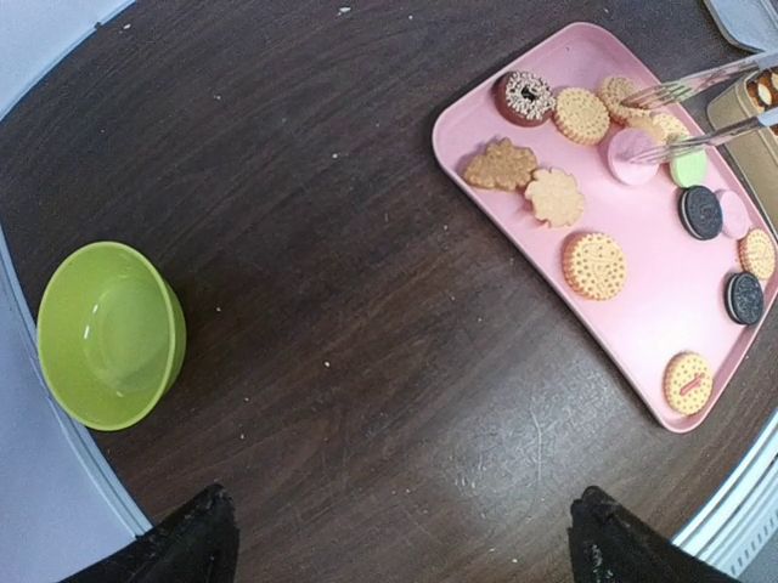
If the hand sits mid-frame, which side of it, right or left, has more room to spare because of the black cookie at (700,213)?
Left
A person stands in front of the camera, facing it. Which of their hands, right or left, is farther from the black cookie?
Right
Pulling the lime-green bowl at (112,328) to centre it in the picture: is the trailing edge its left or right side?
Left
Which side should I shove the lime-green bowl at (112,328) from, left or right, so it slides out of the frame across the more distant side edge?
Left
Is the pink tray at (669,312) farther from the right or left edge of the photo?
Left
